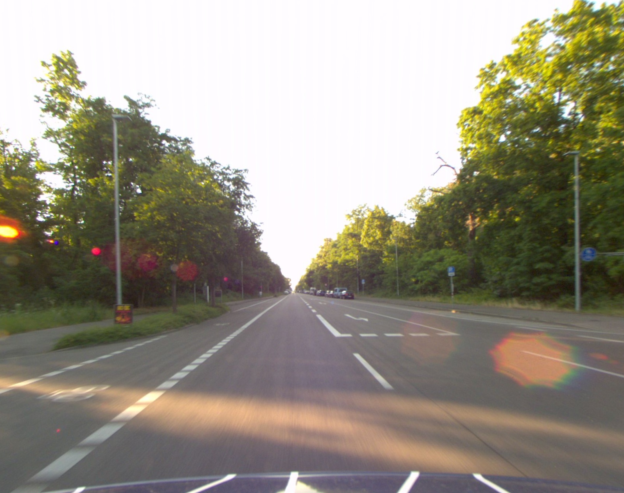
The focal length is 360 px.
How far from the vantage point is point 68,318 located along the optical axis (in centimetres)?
1809

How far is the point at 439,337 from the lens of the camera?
39.0 feet

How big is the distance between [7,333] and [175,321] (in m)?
6.44

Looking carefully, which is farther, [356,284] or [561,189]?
[356,284]

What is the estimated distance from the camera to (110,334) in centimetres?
1192

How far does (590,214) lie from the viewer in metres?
21.4

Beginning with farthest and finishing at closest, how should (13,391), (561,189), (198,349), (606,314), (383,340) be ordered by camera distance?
1. (561,189)
2. (606,314)
3. (383,340)
4. (198,349)
5. (13,391)

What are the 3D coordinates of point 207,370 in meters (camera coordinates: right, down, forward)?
(-2.27, 2.70, 7.33)

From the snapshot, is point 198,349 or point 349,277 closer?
point 198,349

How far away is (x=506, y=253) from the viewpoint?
2602 cm

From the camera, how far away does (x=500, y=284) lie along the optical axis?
100 feet

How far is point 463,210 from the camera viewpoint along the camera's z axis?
27.7m

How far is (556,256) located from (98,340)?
2580 cm

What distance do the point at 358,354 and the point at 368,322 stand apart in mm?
8831

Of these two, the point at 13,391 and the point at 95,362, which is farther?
the point at 95,362

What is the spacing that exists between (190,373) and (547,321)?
56.3 ft

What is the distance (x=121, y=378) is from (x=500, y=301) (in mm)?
28785

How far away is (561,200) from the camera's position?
2287cm

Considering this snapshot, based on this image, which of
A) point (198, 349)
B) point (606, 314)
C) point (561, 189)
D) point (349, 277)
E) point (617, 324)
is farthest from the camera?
point (349, 277)

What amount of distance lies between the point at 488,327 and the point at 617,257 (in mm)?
10748

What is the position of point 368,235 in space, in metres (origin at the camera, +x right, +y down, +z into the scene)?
(10.36, -1.68, 68.08)

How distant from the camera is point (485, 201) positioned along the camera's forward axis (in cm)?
2555

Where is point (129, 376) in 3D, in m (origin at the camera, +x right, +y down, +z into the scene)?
(-3.86, 2.74, 7.04)
